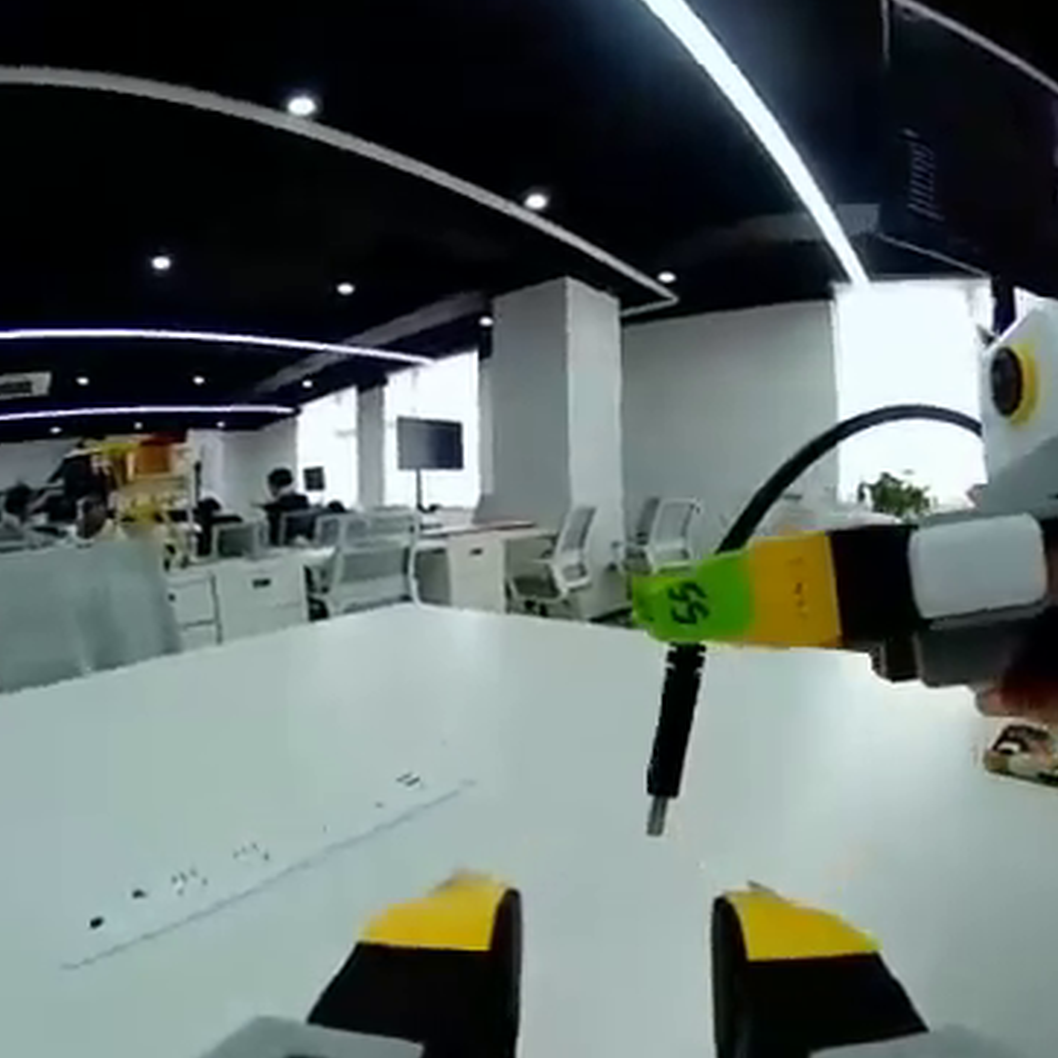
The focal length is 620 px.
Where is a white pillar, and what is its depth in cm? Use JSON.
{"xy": [552, 371], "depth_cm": 407.3}
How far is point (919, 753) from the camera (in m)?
0.397
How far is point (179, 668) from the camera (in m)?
0.661
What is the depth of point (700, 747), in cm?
44.4
